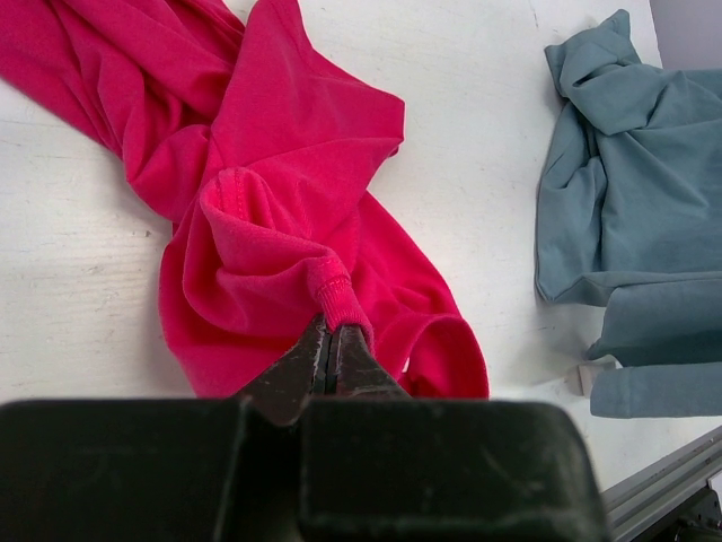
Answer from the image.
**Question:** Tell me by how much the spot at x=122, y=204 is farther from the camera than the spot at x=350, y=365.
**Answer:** 13.3 cm.

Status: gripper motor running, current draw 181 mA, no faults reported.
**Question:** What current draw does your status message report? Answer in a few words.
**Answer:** 181 mA

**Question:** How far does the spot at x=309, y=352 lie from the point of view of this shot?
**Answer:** 10.6 cm.

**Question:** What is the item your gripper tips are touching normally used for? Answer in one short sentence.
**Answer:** It looks like a piece of clothing, which is normally worn on the body.

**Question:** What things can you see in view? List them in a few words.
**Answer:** Red cloth, grey-blue cloth, white tabletop, black gripper, metal rail

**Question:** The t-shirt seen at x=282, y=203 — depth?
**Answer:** 22.3 cm.

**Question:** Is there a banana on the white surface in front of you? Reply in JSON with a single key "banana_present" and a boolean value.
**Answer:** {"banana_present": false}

